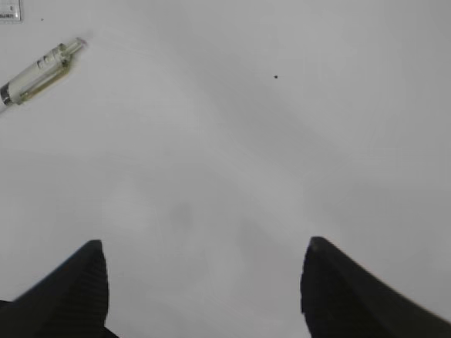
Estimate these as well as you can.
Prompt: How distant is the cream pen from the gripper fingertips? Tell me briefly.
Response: From the end effector fingertips to the cream pen it is 188 mm.

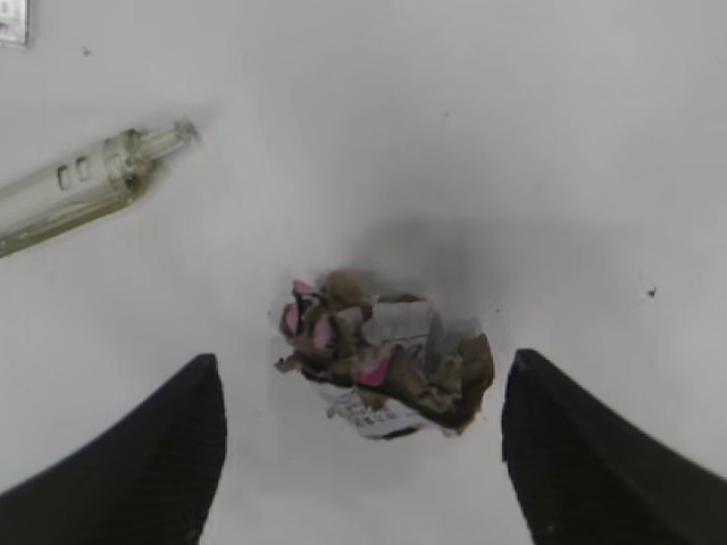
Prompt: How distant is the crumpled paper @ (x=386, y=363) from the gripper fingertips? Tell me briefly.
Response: From the end effector fingertips to the crumpled paper @ (x=386, y=363) it is 9 mm.

